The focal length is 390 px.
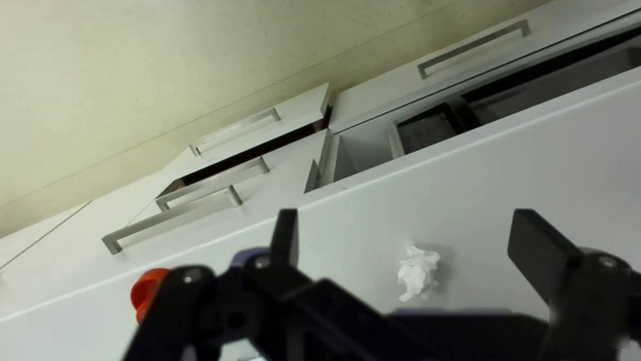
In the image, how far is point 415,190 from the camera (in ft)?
1.402

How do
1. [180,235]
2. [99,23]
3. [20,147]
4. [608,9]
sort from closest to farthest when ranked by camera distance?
[180,235] → [608,9] → [99,23] → [20,147]

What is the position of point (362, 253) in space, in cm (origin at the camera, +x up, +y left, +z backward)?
(-8.7, -4.9, -46.5)

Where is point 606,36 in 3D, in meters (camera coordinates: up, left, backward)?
(0.244, -0.487, -0.657)

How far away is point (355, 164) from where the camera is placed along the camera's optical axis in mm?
829

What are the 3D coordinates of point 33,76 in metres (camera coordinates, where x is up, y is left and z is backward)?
(0.323, 0.895, -1.250)

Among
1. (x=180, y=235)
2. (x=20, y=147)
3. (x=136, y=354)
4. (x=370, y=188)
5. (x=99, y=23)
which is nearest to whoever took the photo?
(x=136, y=354)

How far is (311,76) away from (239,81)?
22.2 cm

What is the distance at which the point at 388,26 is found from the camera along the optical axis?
1.103 meters

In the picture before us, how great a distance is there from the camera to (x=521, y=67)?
709mm

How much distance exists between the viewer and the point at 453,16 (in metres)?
1.079

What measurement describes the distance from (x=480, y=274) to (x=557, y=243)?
0.369 meters

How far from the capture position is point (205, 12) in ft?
3.697

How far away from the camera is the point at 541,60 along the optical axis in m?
0.700

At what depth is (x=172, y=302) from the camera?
9.7 centimetres

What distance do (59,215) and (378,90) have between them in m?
1.117

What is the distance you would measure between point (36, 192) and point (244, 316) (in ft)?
5.330

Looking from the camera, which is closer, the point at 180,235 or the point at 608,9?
the point at 180,235

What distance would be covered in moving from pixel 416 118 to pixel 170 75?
81.4cm

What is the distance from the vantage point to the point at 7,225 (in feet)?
4.822

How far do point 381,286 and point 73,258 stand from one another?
0.624m

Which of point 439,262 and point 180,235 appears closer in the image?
point 439,262

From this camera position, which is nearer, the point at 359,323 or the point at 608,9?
the point at 359,323
